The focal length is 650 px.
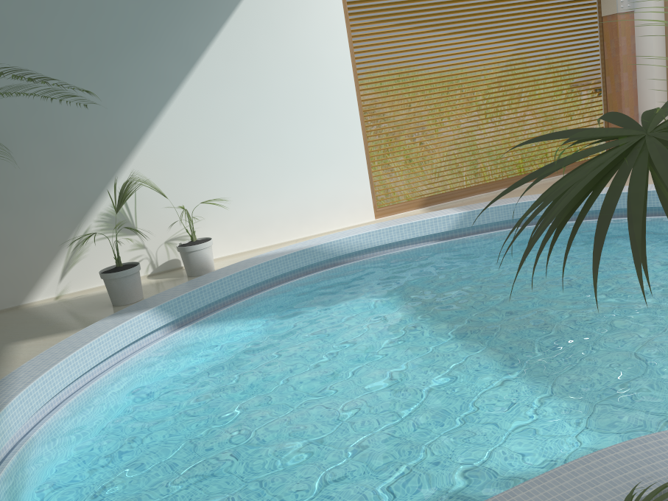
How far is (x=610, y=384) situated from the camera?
4.06m

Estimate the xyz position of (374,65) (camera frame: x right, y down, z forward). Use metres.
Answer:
(0.55, -2.50, 8.88)

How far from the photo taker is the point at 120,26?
7.31 metres

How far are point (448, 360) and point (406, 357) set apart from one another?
1.10ft

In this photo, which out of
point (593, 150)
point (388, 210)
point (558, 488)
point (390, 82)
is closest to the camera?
point (593, 150)

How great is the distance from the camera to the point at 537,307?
5.52 meters

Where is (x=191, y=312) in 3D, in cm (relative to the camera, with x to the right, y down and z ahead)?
(-146, 64, 674)

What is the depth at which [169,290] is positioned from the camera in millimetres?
6750

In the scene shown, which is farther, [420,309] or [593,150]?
[420,309]

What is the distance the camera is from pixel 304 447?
395 cm

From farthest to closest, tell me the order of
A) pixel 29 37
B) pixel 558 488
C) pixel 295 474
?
pixel 29 37, pixel 295 474, pixel 558 488

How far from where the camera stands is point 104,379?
558cm

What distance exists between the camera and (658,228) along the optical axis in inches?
283

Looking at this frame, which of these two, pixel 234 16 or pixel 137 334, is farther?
pixel 234 16

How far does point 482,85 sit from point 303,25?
117 inches

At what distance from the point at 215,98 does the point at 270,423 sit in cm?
465

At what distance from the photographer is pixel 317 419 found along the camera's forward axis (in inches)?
168

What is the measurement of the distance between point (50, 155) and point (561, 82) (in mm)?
11239

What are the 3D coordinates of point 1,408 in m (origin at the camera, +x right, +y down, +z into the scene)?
(-2.24, 1.07, 4.46)

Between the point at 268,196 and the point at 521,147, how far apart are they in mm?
8862

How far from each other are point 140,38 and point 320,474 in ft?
18.5

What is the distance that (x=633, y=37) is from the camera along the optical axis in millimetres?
9350

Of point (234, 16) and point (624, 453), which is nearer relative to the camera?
point (624, 453)
